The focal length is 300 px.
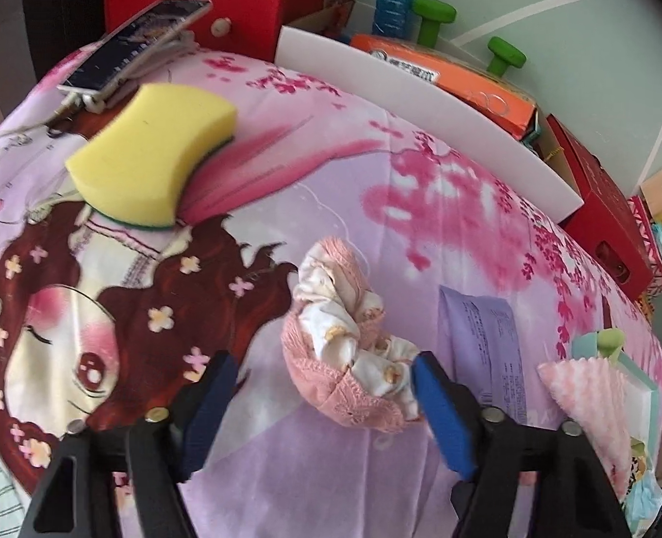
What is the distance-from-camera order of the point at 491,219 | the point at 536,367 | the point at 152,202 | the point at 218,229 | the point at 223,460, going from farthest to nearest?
1. the point at 491,219
2. the point at 536,367
3. the point at 218,229
4. the point at 152,202
5. the point at 223,460

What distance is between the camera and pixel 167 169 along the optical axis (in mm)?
124

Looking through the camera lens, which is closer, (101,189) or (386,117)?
(101,189)

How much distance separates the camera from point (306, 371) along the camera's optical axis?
0.348 feet

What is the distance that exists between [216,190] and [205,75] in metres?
0.147

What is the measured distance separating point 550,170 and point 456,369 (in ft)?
0.906

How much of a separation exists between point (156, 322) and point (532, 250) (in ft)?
0.987

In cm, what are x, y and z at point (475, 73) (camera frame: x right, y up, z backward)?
(16.4, 22.2, -25.4)

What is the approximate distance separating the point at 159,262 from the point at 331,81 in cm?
25.5

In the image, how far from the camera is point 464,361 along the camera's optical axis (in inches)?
5.86

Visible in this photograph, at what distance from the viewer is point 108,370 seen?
10.6cm

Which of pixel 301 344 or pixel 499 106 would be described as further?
pixel 499 106

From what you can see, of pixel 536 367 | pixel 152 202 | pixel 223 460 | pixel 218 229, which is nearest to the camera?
pixel 223 460

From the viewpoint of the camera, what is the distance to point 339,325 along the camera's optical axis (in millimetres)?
111

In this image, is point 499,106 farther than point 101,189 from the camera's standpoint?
Yes

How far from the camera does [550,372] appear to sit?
0.167 meters

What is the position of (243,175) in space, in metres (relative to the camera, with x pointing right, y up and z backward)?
(-0.053, 0.058, -0.173)

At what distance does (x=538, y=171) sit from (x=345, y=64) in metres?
0.245

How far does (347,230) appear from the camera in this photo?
178 millimetres

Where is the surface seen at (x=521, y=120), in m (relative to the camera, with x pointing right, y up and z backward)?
(0.199, 0.155, -0.235)

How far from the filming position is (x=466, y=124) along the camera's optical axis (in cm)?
26.5

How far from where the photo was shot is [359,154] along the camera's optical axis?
0.697ft

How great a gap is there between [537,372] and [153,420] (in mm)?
242
